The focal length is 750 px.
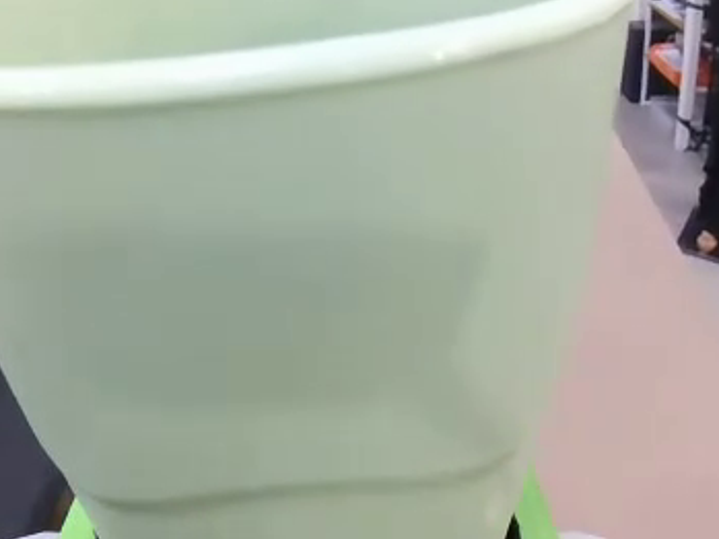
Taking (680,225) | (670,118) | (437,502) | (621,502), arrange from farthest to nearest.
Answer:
(670,118) → (680,225) → (621,502) → (437,502)

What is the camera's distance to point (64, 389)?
0.067 meters

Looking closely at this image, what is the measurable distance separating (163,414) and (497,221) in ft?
0.113

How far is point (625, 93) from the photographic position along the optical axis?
312.2 centimetres

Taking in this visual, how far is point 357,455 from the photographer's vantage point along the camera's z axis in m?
0.072

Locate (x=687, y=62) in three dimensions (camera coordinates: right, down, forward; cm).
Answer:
(119.6, -74.3, 247.4)

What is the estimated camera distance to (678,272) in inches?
15.71

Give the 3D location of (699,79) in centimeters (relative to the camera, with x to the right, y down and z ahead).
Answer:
(126.6, -69.8, 252.3)

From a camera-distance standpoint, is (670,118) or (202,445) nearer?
(202,445)

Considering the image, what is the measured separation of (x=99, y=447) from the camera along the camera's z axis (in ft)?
0.236

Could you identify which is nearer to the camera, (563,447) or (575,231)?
(575,231)

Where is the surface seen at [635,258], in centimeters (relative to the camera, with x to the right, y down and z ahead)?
(15.9, -0.6, 41.1)

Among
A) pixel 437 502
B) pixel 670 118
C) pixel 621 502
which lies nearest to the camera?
pixel 437 502

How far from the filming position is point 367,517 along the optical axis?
0.079 meters

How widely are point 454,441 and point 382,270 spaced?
1.02 inches

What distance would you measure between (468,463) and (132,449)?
0.036 meters

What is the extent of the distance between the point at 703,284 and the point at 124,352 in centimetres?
208.1

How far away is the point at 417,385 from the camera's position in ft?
0.224

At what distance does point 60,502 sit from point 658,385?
0.850ft

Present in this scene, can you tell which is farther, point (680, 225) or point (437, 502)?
point (680, 225)

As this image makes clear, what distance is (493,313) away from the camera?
0.068 m

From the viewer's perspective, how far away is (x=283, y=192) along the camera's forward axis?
5.3 centimetres
